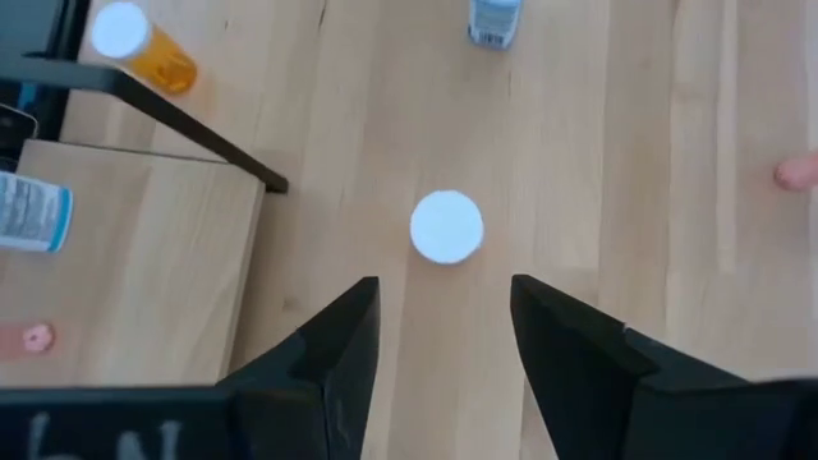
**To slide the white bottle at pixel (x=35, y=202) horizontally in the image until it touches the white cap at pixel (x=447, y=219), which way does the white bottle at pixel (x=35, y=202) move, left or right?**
Right.

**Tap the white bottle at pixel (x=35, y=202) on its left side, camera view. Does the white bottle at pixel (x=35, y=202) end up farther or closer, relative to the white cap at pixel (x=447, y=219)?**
Closer.

